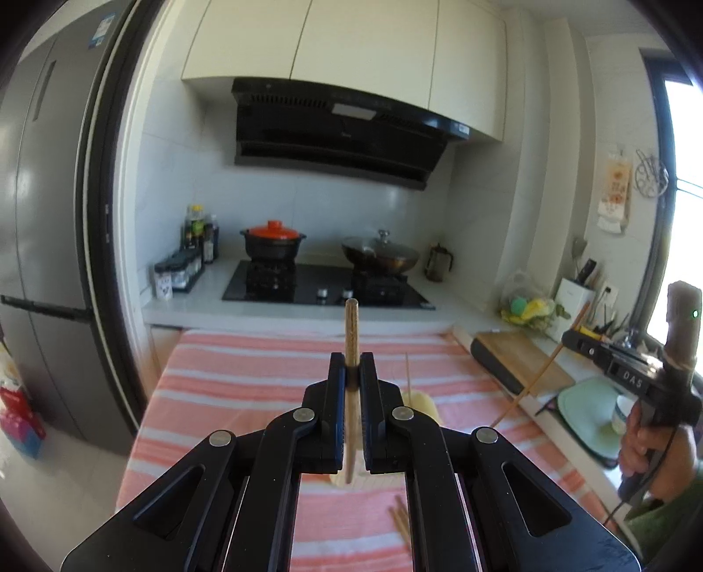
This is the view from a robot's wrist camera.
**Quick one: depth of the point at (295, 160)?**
1031 mm

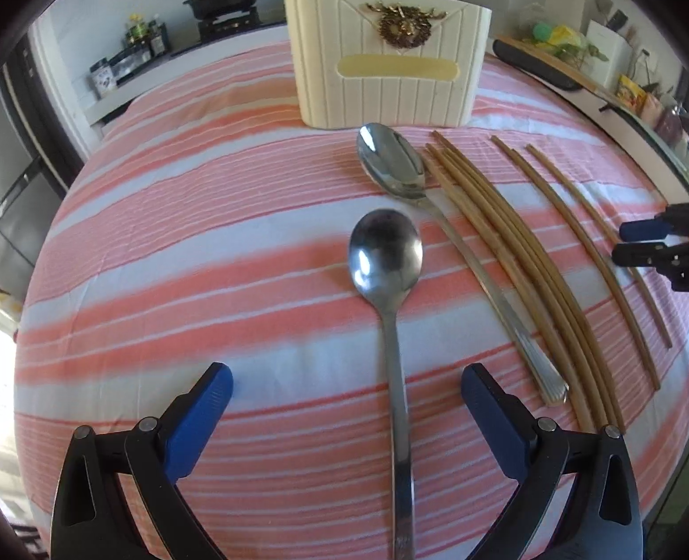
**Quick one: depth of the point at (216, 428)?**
97 mm

